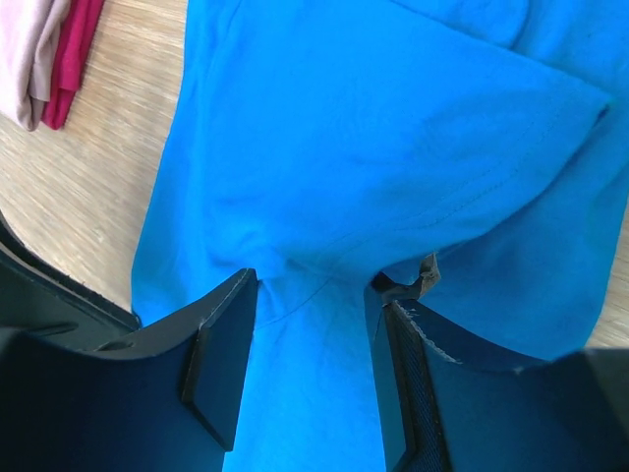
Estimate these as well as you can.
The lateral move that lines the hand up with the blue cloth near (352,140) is 0.018 meters right.
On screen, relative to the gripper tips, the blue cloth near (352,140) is higher.
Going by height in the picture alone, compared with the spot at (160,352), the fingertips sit higher.
